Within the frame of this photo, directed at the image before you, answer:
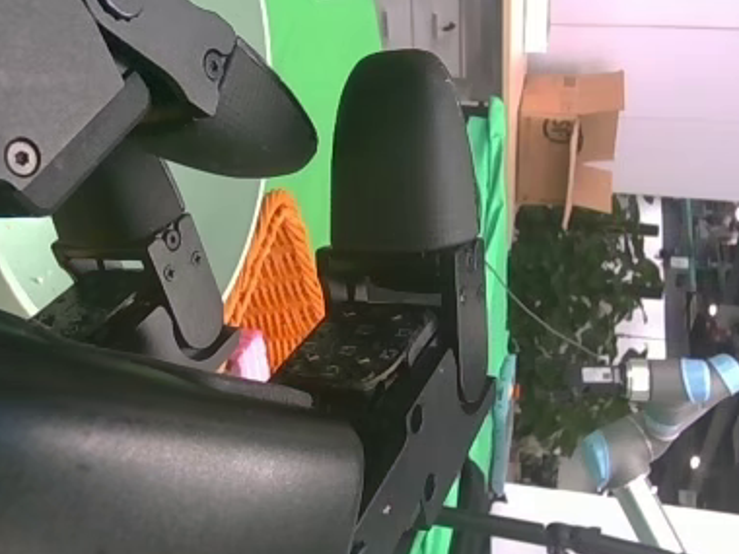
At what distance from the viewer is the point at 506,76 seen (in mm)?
2099

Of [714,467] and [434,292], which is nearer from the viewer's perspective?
[434,292]

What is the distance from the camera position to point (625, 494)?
161.3 centimetres

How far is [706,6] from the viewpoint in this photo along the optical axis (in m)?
2.249

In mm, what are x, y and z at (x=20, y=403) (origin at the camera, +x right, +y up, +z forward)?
(-33, -12, 72)

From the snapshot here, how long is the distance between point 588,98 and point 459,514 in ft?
5.830

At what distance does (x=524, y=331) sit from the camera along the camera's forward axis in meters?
4.598

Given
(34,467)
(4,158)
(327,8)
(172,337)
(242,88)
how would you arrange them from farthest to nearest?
(327,8) > (172,337) > (242,88) > (4,158) > (34,467)

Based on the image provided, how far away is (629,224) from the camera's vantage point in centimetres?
463.3

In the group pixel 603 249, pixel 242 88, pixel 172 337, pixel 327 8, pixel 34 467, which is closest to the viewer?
pixel 34 467

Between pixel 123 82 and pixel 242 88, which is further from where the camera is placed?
pixel 242 88

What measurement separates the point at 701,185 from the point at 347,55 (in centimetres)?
230.9

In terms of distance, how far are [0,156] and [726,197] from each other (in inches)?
117.53

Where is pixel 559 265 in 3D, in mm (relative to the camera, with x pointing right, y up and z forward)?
(1133, 71, 4519)

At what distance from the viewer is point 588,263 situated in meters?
4.515

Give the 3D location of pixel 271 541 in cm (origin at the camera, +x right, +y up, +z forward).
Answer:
(-1.2, -3.2, 9.1)

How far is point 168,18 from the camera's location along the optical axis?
0.394ft

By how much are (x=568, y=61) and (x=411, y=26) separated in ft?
1.917

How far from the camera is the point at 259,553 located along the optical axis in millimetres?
90

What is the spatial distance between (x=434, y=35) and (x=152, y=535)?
7.517ft

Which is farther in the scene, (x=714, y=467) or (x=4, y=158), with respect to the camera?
(x=714, y=467)

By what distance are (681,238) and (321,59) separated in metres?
5.238

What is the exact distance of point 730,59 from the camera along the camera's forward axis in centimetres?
235.3
